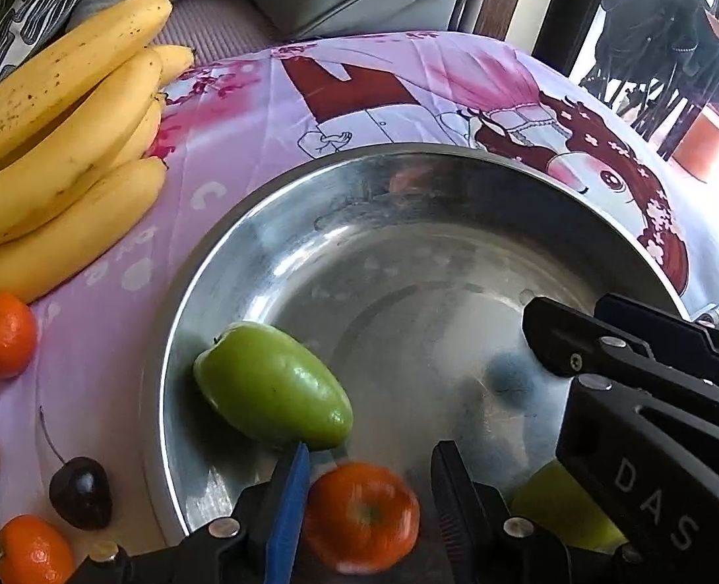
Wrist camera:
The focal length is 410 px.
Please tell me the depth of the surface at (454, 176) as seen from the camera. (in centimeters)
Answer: ~19 cm
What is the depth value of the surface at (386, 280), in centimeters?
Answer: ~18 cm
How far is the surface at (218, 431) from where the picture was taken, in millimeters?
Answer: ~130 mm
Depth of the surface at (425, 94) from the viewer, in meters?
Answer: ~0.28 m
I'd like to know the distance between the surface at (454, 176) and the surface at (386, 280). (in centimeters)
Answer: ~6 cm
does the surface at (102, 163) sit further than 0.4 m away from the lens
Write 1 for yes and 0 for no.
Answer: 0
